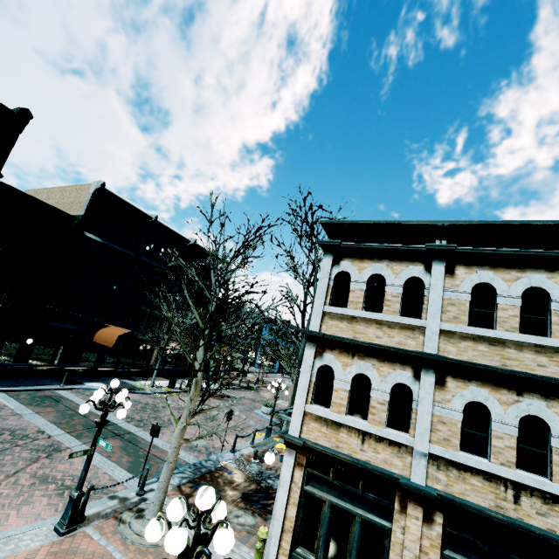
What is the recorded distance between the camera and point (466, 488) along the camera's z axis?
591cm

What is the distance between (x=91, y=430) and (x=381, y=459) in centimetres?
1345

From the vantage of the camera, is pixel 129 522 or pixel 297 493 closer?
pixel 297 493

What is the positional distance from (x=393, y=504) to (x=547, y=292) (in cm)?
600

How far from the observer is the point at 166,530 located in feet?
25.7

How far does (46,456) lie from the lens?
10297 mm

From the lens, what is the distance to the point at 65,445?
11.4 meters

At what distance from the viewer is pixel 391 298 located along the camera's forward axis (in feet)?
25.2

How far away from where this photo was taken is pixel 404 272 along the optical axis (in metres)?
7.74

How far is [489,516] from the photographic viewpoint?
5523mm

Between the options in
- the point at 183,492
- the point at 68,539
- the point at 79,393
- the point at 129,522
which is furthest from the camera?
the point at 79,393

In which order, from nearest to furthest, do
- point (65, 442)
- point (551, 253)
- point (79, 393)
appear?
point (551, 253) < point (65, 442) < point (79, 393)

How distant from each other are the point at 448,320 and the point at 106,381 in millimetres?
24404

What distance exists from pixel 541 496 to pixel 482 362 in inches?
100

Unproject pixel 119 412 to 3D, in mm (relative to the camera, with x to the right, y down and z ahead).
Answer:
(-4213, 3502, 7348)

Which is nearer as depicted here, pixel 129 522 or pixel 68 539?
pixel 68 539

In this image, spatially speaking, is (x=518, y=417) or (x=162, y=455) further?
(x=162, y=455)

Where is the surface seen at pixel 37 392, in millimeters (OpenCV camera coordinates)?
(-14336, 6690, 16531)

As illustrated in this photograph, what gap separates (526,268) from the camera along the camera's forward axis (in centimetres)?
665

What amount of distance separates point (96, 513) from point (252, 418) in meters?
14.6

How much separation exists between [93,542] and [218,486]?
15.3 ft

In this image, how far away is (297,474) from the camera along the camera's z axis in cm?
733

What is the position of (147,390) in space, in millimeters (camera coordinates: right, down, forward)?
(-10334, 8697, 21828)
